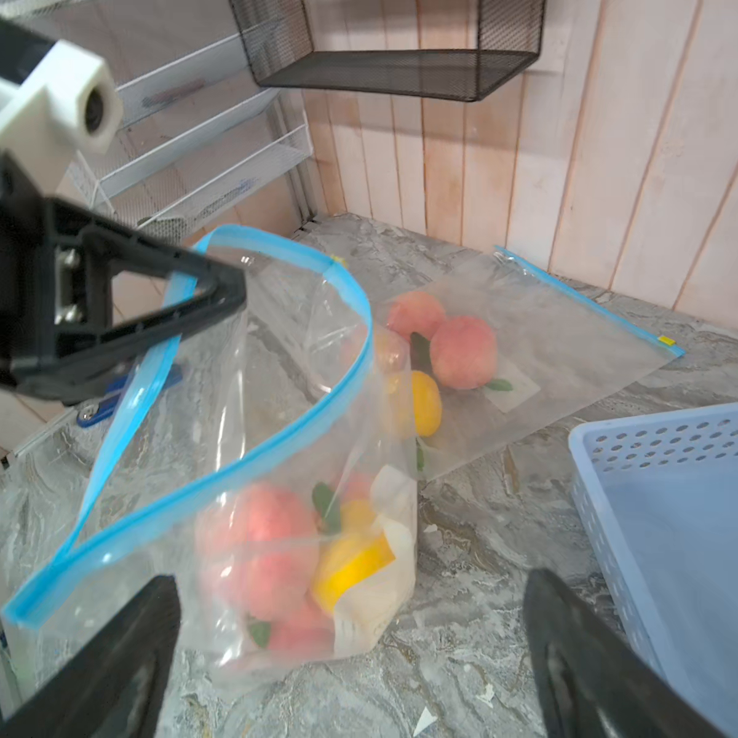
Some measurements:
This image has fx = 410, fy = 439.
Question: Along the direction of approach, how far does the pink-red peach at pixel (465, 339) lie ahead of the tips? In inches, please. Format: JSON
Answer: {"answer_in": 13.8}

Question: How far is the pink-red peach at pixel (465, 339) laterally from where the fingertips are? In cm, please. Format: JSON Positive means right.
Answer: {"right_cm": 12.6}

